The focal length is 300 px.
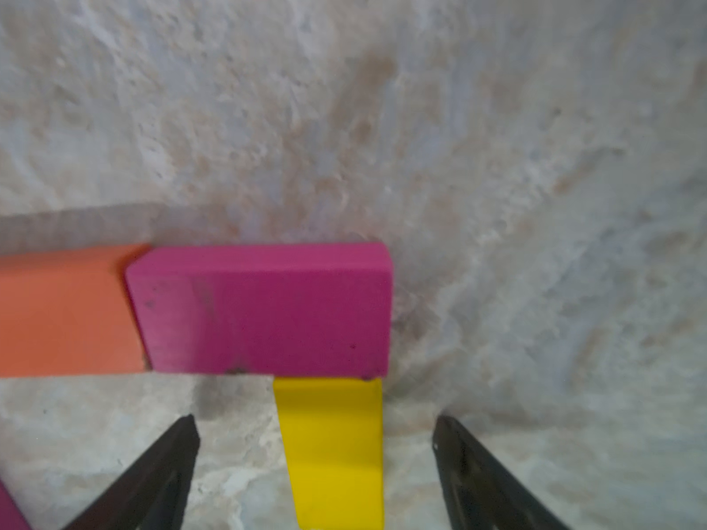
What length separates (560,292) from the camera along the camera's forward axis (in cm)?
9.0

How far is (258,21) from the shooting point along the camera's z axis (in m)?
0.06

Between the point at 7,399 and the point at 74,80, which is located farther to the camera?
the point at 7,399

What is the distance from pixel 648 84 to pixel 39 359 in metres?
0.16

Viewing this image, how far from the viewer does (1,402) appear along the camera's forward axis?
97mm

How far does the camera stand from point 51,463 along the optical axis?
0.357ft

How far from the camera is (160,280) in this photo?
6.8 centimetres

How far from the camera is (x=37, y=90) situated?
6.3 cm

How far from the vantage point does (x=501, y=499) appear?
0.07 metres

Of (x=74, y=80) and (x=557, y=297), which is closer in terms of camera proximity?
(x=74, y=80)

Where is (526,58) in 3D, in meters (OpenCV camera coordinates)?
(0.037, -0.042, 0.068)

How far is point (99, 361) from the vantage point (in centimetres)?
7.5

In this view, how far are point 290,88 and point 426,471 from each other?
12.9 cm

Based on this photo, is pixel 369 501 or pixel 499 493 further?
pixel 369 501

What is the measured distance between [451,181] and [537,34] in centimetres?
3.1

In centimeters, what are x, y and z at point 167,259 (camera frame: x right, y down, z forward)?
(-4.7, -0.1, 7.0)

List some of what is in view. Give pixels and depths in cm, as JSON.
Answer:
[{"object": "yellow stem block", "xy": [332, 449], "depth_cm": 9.3}]

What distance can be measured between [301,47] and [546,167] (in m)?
0.06
